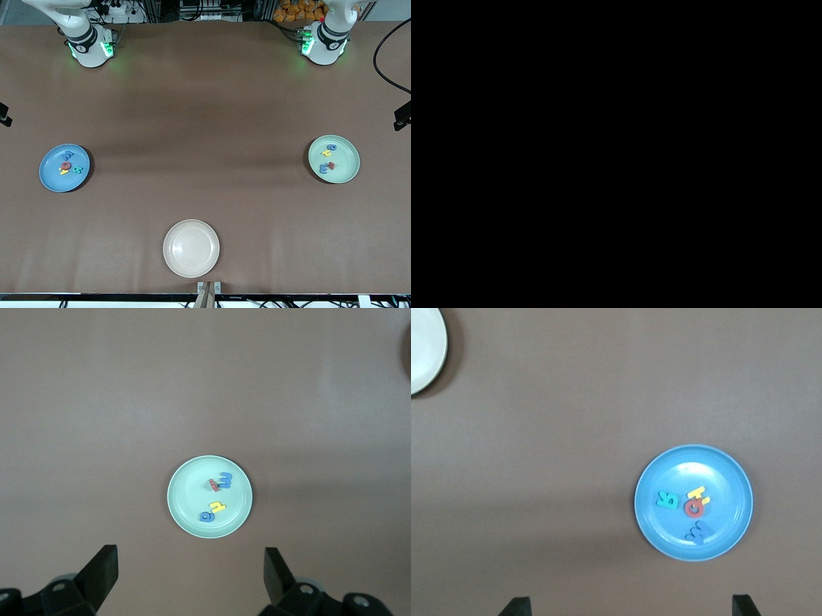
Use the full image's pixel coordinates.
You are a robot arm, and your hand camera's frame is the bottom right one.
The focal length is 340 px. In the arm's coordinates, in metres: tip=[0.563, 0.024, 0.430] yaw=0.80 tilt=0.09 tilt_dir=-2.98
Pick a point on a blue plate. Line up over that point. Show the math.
Blue plate: pixel (727, 527)
Going straight down, the gripper lands at: (664, 495)
Offset right in the picture ≈ 0.108 m
Offset up in the picture ≈ -0.057 m
Picture right, in the arm's axes = (cos(yaw), sin(yaw)) = (cos(0.80), sin(0.80)) = (0.697, 0.717)
Picture up, in the arm's axes = (-sin(yaw), cos(yaw)) = (-0.717, 0.697)
Move = offset right * picture right + offset up * picture up = 0.108 * (0.697, 0.717) + (-0.057) * (-0.717, 0.697) = (0.116, 0.038) m
New position = tip + move = (0.563, 0.024) + (0.116, 0.038) = (0.679, 0.062) m
Length of the move = sqrt(0.116^2 + 0.038^2) = 0.122 m
Lined up already (within 0.02 m)? 0.122 >= 0.02, so no
